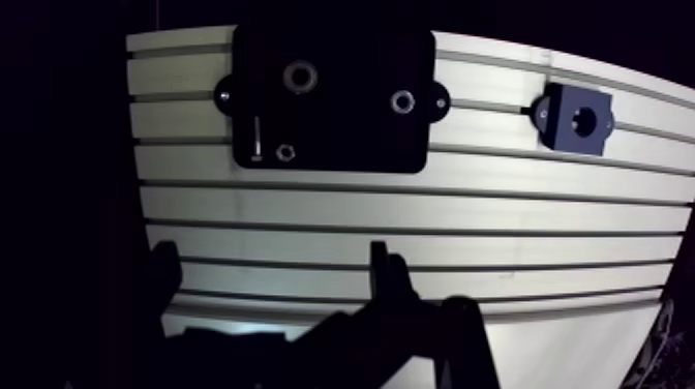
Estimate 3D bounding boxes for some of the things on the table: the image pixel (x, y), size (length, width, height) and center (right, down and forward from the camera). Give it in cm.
- black block with hole: [567, 118], [10.8, 7.3, 2.8], [25.5, -8.8, 39.4] cm

